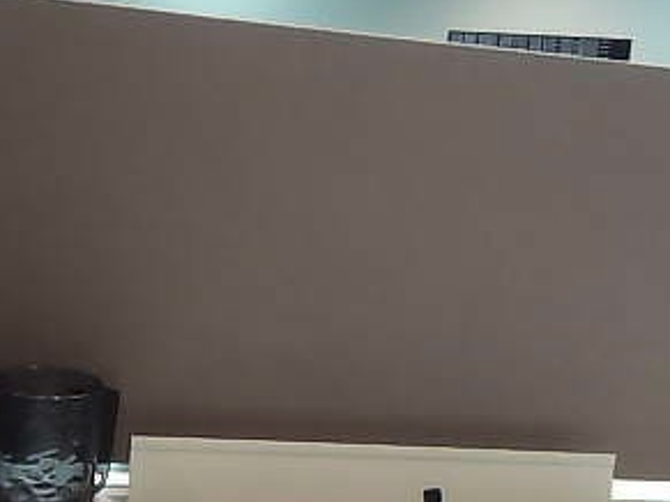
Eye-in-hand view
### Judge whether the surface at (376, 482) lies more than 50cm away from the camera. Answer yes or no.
Yes.

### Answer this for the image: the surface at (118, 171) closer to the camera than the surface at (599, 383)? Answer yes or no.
Yes.

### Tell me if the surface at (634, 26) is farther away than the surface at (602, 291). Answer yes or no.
Yes.

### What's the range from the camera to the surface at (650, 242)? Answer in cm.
~81.6cm.

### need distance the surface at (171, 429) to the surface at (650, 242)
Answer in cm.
~38.7cm.

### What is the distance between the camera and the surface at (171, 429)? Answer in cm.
~75.0cm.

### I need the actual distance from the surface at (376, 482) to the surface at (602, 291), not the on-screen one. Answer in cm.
~22.7cm.

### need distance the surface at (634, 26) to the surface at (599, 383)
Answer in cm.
~512.3cm.

